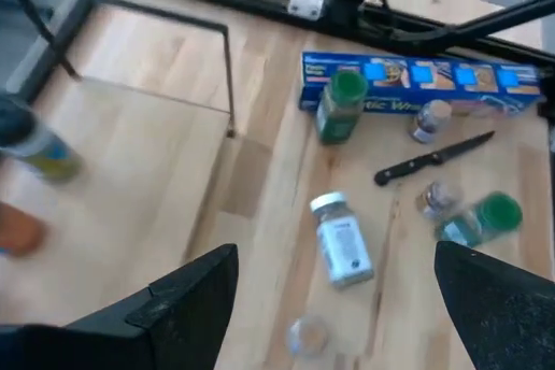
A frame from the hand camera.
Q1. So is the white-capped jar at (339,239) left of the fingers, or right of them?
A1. Right.

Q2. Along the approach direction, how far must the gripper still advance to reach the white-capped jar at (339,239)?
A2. 25.8 centimeters.

